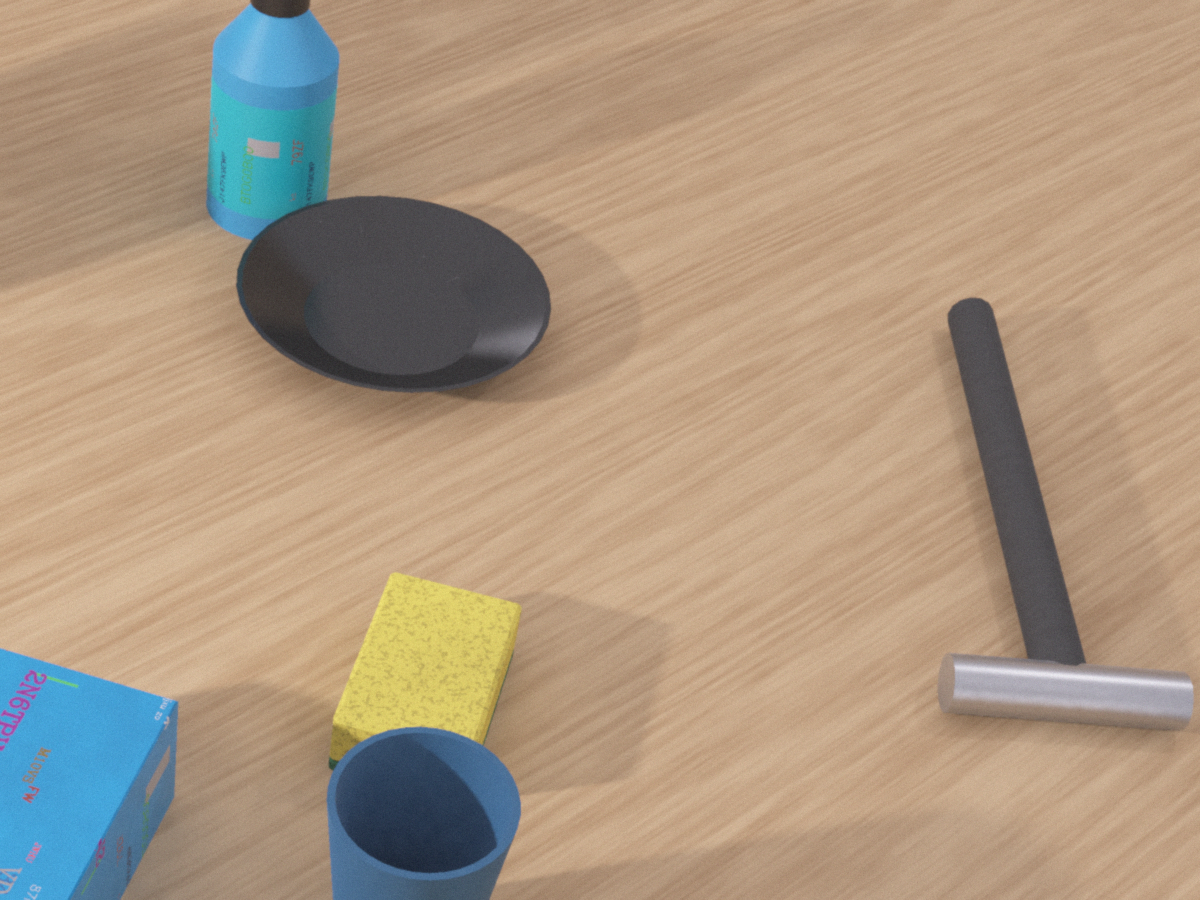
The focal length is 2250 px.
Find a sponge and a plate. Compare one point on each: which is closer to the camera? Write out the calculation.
Sponge: pixel (427, 664), depth ~ 93.8 cm
Plate: pixel (393, 294), depth ~ 116.4 cm
Comparison: 93.8 < 116.4
Answer: sponge
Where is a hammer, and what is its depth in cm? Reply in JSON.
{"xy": [1036, 577], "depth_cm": 104.9}
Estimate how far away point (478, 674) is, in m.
0.94
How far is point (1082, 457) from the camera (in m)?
1.16
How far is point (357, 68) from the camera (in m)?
1.32
